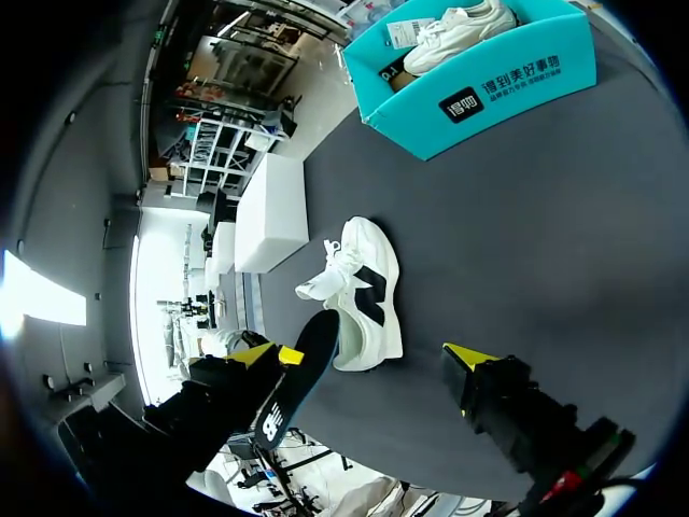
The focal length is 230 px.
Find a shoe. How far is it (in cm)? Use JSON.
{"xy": [355, 285], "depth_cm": 37.4}
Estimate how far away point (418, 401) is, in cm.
35.9
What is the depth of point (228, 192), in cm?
412.1
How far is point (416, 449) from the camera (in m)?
0.343
